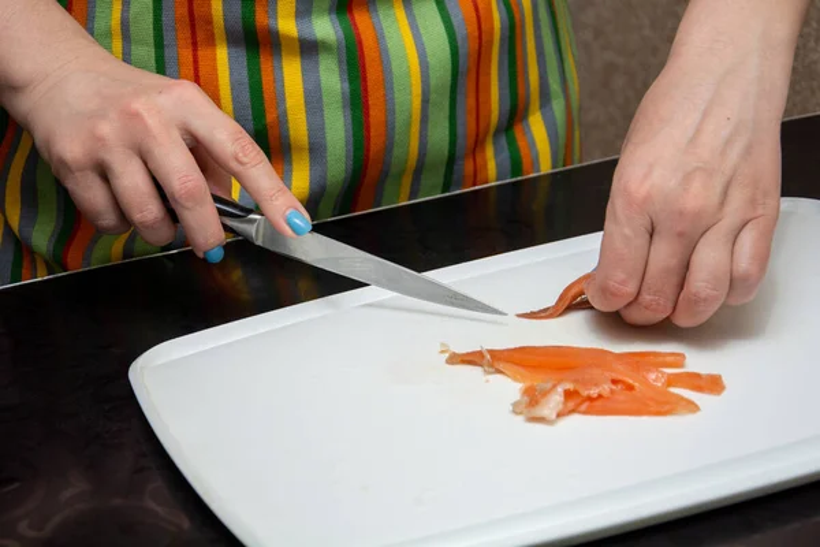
What's the physical length of the salmon slice @ [592, 379]?
=> 13.1 cm.
